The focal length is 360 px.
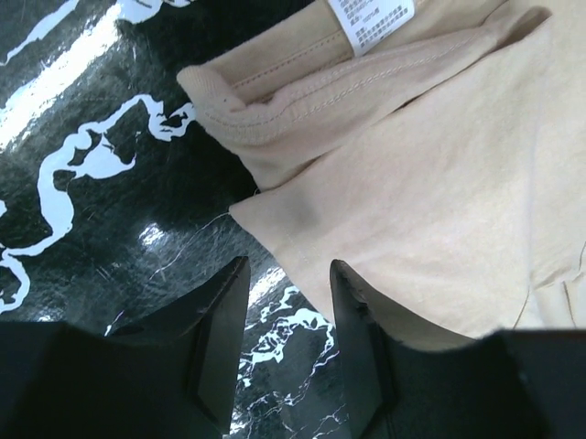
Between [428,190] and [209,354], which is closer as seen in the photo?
[209,354]

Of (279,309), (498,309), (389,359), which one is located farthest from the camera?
(498,309)

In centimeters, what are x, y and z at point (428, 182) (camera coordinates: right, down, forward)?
(6.6, -2.0, 17.4)

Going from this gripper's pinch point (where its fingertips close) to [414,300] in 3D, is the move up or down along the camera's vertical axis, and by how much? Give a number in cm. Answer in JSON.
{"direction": "down", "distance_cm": 2.8}

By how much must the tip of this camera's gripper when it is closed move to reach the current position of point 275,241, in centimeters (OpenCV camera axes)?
(-0.7, -1.0, 1.9)

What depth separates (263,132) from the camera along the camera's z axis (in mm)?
127

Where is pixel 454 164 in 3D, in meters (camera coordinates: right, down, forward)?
(0.078, -0.028, 0.172)

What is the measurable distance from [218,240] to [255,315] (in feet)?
0.170

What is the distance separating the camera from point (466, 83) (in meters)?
0.147

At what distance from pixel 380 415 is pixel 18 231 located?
0.152m

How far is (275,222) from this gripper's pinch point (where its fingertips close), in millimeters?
23

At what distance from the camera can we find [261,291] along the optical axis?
192mm

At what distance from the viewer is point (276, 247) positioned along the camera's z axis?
0.561ft

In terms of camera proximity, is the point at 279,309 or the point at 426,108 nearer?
the point at 426,108

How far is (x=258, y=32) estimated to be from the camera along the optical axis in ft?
0.451

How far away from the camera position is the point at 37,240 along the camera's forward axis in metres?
0.147

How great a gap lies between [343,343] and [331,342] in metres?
0.111

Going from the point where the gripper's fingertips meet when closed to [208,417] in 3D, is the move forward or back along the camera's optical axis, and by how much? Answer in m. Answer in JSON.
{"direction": "back", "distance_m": 0.063}

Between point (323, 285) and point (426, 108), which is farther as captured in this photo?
point (323, 285)

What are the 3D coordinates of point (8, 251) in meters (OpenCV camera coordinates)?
(-0.118, 0.012, 0.145)

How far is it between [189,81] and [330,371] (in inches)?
7.75

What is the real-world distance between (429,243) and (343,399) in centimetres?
13.6

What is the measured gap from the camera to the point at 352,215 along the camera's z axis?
17.0 cm

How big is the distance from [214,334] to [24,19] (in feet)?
0.393

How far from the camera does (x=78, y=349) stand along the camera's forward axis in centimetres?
4.0

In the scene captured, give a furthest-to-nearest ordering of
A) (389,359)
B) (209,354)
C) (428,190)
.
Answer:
(428,190)
(209,354)
(389,359)

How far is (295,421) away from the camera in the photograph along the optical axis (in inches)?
9.86
